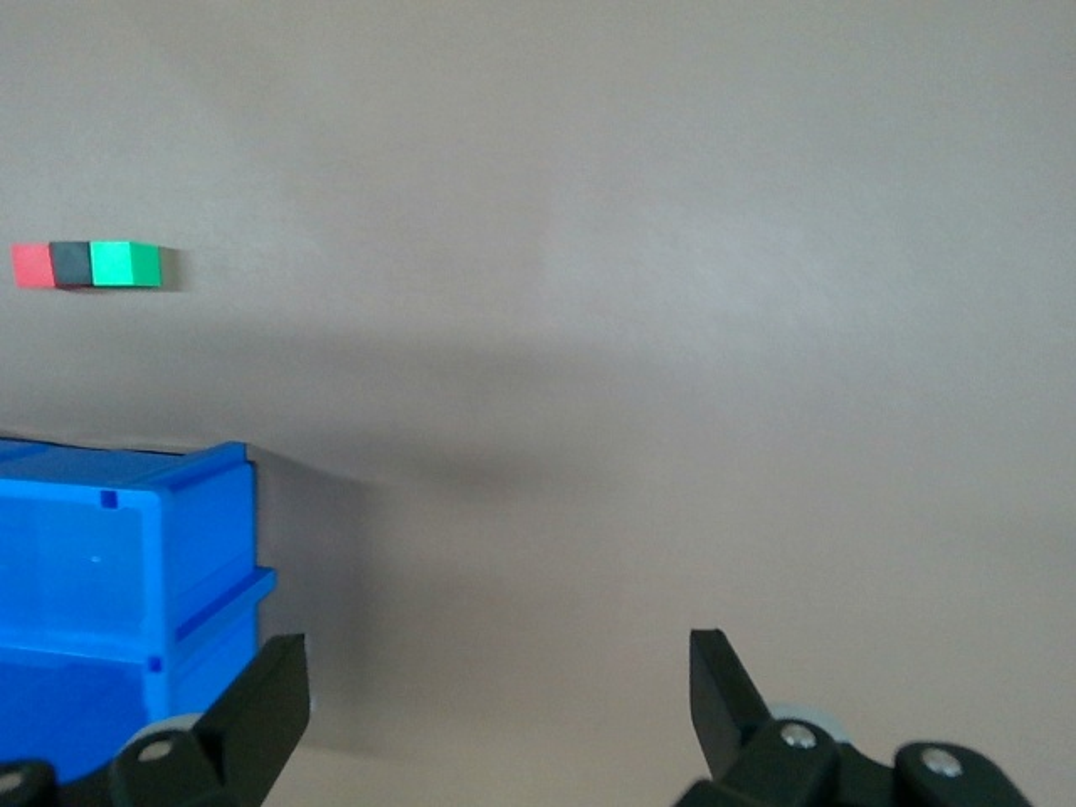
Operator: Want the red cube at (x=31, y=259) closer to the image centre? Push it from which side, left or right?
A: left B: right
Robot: A: left
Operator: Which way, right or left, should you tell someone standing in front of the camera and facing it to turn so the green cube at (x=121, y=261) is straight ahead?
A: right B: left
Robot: A: right
